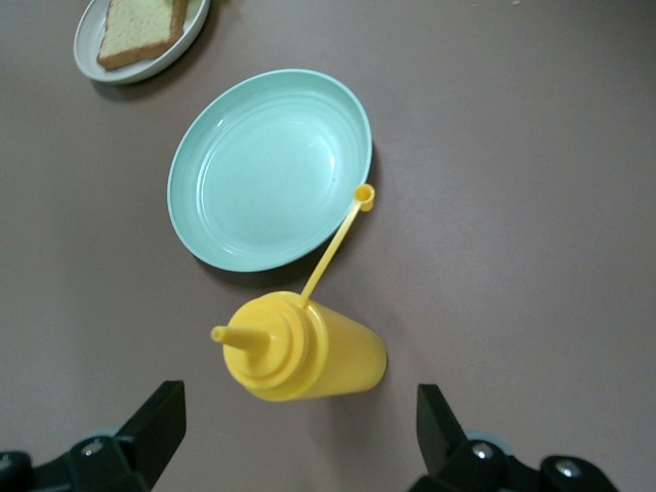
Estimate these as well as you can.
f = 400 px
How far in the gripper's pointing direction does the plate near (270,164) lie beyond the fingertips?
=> About 0.224 m along the axis.
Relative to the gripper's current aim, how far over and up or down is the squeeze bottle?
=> You'd go 0.005 m to the left and 0.020 m up.
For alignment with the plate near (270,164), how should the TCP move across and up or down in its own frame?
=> The sideways and vertical offset from the gripper's axis to the plate near (270,164) is 0.044 m to the left and 0.113 m up.
